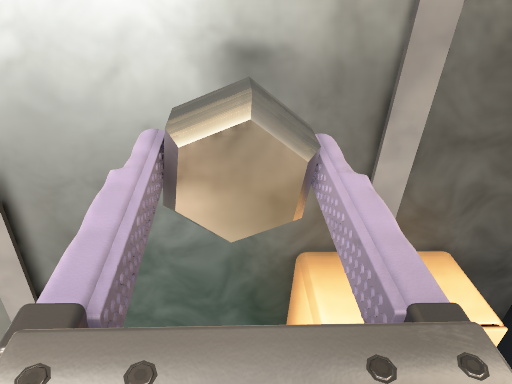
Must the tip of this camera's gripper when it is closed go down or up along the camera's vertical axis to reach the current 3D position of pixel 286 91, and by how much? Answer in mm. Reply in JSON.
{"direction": "up", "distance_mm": 56}

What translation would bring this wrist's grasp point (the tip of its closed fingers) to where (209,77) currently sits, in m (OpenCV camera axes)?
(-0.026, -0.063, 0.099)

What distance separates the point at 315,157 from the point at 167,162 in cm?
5.8

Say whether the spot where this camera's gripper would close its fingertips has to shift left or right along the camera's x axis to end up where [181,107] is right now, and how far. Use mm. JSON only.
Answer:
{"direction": "left", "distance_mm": 23}

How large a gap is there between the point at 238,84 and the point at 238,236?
63 millimetres

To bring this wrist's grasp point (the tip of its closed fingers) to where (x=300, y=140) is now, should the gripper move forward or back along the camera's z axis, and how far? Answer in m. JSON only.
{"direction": "back", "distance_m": 0.027}

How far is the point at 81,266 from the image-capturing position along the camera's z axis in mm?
86

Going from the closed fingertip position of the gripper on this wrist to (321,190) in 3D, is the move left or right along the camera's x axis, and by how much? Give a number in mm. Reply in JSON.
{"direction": "right", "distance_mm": 33}

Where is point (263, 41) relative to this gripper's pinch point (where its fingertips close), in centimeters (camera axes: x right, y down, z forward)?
(1.3, -8.5, 8.9)

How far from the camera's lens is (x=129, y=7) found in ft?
0.78

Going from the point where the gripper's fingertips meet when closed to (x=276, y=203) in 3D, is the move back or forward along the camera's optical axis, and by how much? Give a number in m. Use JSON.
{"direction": "back", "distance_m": 0.019}

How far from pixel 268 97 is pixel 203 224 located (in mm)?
58

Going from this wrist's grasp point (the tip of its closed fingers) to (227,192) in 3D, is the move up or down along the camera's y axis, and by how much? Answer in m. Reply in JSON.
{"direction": "down", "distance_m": 0.020}

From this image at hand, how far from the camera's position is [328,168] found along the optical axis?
0.450ft

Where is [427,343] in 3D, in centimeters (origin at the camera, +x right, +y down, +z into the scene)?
(2.9, 2.6, 6.2)

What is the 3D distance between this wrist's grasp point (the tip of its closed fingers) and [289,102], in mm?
128

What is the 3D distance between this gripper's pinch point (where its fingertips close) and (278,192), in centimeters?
3.4

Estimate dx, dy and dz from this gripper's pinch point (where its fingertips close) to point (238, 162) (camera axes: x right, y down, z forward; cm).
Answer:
(0.1, 0.9, -3.0)

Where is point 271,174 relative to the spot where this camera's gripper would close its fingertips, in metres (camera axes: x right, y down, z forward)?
(0.014, 0.013, -0.026)

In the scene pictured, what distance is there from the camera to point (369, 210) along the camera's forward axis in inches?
4.44
